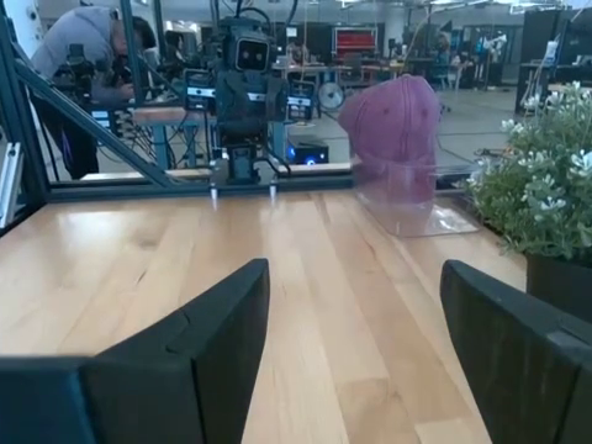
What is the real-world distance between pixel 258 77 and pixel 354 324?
0.371 meters

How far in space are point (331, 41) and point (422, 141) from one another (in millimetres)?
3762

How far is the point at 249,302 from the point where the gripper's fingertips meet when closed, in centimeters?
3.4

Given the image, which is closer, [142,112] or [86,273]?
[86,273]

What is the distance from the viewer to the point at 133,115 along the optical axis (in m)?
2.038

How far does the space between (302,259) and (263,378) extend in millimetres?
209

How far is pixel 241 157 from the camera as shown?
74.1cm

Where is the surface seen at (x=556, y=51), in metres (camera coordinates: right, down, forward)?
(2.286, -1.497, 3.364)

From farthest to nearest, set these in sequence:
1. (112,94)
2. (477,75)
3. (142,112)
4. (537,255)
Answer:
(477,75), (112,94), (142,112), (537,255)

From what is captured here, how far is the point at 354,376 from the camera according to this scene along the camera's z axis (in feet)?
1.064

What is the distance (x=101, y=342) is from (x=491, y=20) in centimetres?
445.8

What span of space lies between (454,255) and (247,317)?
480mm

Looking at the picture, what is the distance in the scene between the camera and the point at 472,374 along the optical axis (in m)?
0.087

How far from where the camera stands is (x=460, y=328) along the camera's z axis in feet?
0.301

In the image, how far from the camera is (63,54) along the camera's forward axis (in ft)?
6.908

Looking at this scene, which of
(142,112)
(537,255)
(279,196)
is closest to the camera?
(537,255)

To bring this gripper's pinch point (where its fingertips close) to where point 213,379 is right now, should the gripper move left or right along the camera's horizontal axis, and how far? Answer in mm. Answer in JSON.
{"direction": "left", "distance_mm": 30}

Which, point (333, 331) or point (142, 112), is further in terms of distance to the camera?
point (142, 112)

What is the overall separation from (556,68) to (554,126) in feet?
12.857

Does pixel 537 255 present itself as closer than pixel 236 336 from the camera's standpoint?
No

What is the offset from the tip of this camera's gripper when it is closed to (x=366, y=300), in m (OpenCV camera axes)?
(0.060, 0.065, 0.318)

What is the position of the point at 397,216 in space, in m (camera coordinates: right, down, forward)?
(0.164, -0.009, 0.637)

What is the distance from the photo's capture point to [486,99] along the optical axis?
3862 mm

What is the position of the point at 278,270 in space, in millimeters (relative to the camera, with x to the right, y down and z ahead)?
(-21, 59, 492)

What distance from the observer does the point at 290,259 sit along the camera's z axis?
51.8 centimetres

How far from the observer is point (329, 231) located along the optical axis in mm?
595

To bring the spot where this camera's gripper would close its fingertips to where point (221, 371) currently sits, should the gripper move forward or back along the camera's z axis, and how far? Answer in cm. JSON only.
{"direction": "back", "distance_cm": 3.7}
